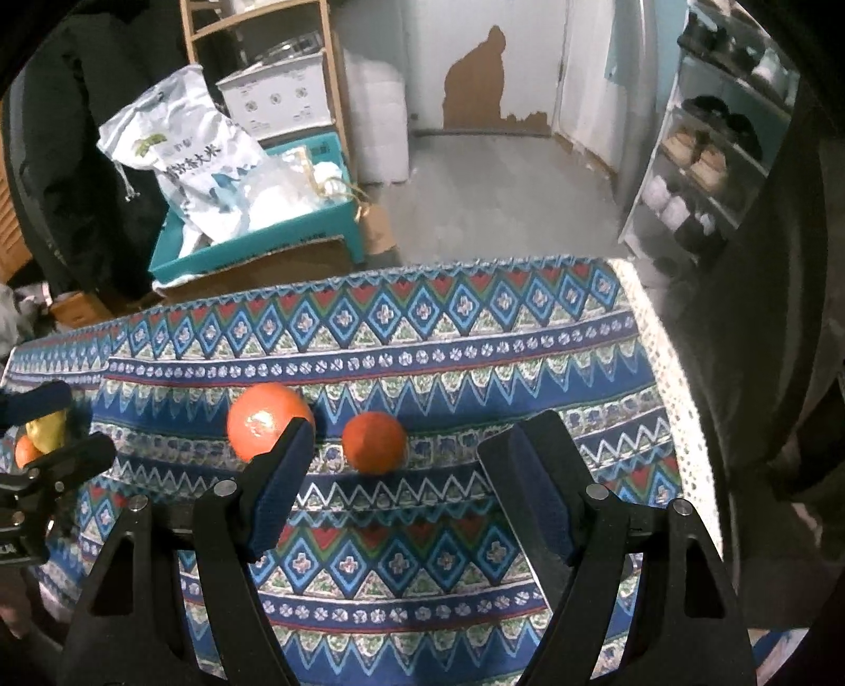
Prompt: If the large orange at pixel (x=262, y=413) were nudged away from the picture's centre line, which way would it travel, right or left?
Response: Left

Prompt: Which side of the large orange at pixel (x=262, y=413) do I nudge, left or right, so it ends up farther from the middle of the image?
Response: Right

